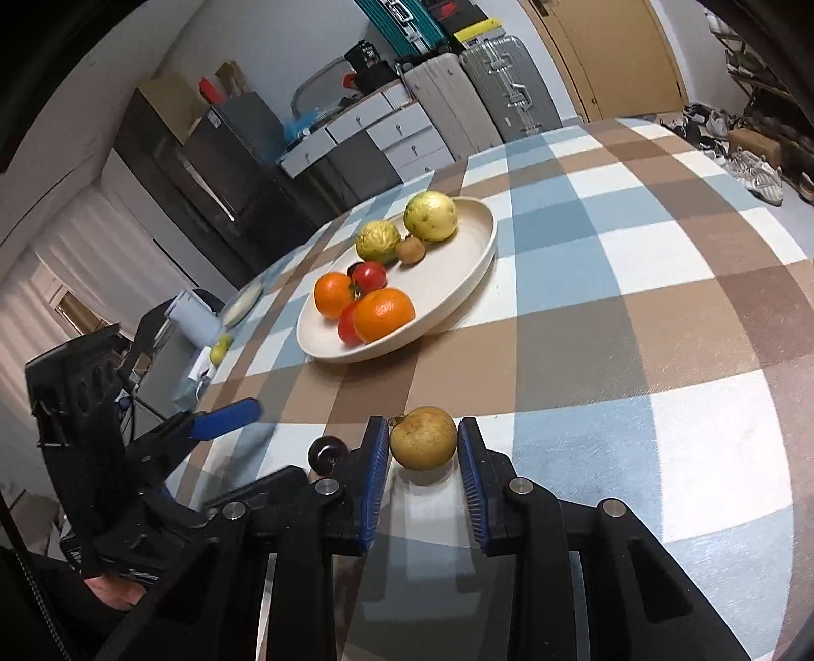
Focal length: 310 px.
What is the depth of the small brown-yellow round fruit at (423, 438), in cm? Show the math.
Real span ≈ 2.6 cm
Endpoints: (423, 406), (423, 470)
Span in pixels = 470 - 406 = 64 px
Depth = focal length · real span / span in pixels = 310 · 2.6 / 64 = 12.6 cm
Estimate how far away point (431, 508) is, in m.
0.134
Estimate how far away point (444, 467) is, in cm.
14.5
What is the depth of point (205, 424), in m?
0.173
